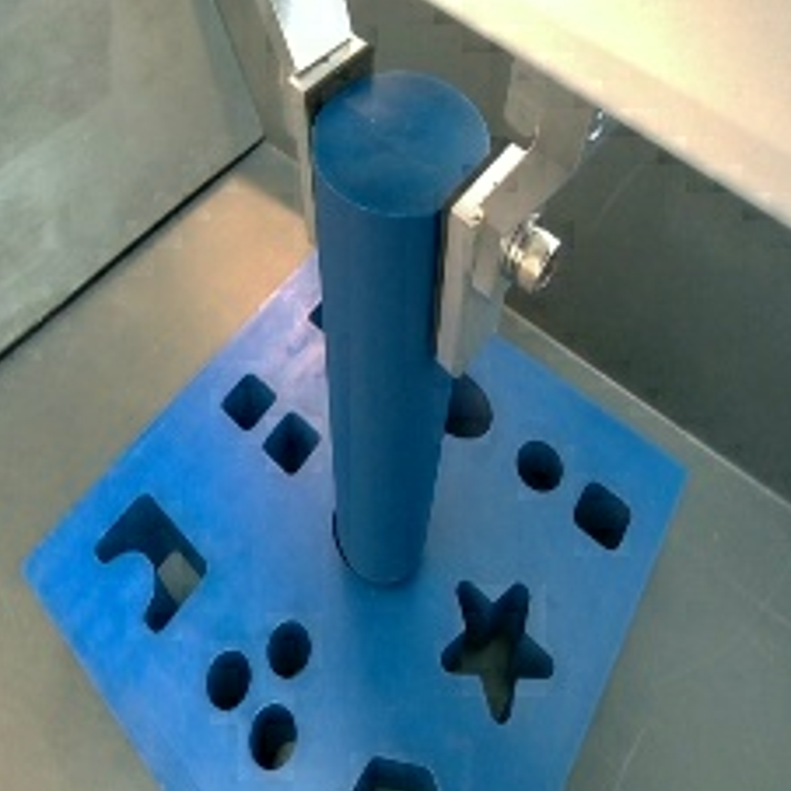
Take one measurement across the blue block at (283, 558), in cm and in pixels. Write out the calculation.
Actual size ≈ 23.7 cm
Edges: (100, 480), (599, 693)
Apparent size = √((599 - 100)² + (693 - 480)²) = 543 px
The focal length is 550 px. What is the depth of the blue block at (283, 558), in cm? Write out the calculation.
Depth = focal length × actual size / apparent size = 550 × 23.7 / 543 = 24.0 cm
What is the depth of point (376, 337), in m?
0.131
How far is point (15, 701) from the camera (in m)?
0.270
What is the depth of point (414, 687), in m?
0.219
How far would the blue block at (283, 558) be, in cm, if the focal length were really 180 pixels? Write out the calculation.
Depth = focal length × actual size / apparent size = 180 × 23.7 / 543 = 7.9 cm
